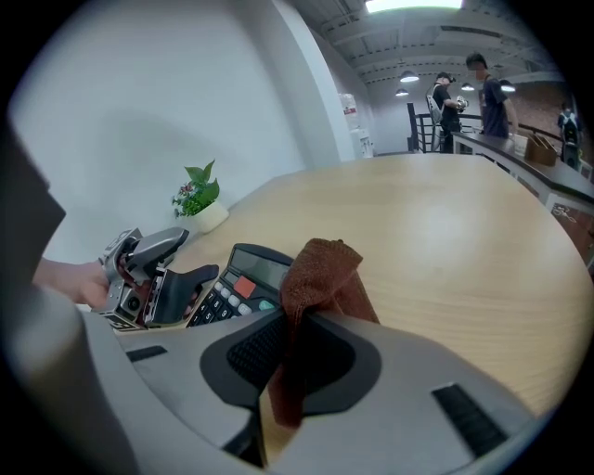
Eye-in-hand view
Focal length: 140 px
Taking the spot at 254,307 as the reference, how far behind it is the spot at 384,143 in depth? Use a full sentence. The spot at 384,143 sits deeper in the scene than the spot at 254,307, by 3.505 m.
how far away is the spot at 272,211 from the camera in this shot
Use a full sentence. In camera coordinates, the spot at 272,211 has a depth of 0.376 m.
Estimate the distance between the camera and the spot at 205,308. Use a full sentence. The distance from the camera to the spot at 205,308 comes out to 0.142 m.
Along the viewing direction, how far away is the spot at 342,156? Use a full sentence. Measured from the camera, the spot at 342,156 is 1.059 m away.
